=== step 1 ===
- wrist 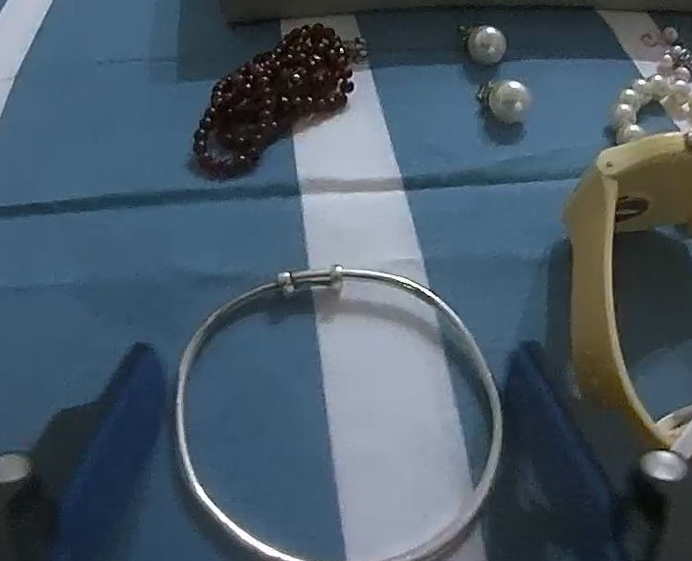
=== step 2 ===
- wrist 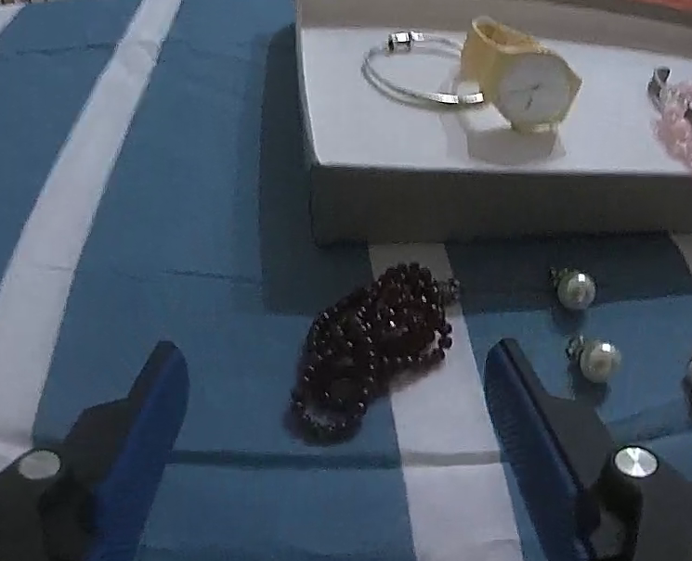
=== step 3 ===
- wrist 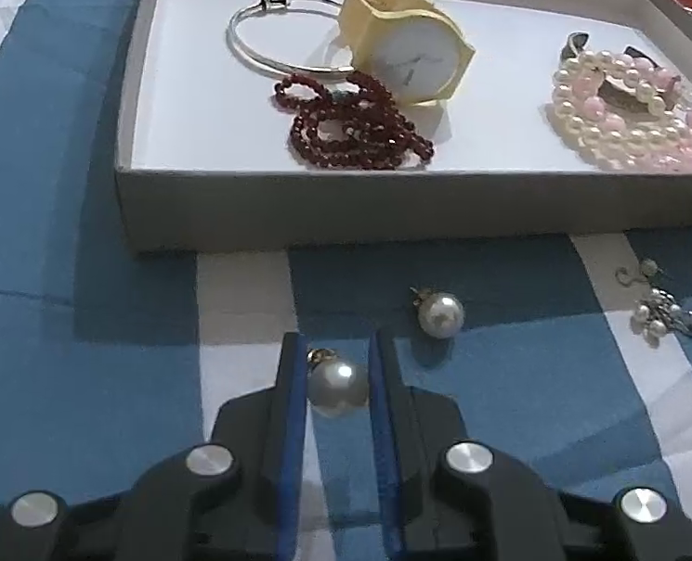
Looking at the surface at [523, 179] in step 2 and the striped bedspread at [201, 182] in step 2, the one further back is the striped bedspread at [201, 182] in step 2.
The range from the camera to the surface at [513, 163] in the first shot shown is 15.4 cm.
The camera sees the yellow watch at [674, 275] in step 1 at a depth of 13.5 cm.
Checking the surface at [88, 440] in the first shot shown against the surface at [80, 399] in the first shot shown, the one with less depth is the surface at [88, 440] in the first shot shown.
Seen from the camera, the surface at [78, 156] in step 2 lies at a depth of 22.0 cm.
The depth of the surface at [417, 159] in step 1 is 15.4 cm.
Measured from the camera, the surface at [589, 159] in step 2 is 24.0 cm away.
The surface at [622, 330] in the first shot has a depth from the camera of 12.7 cm.
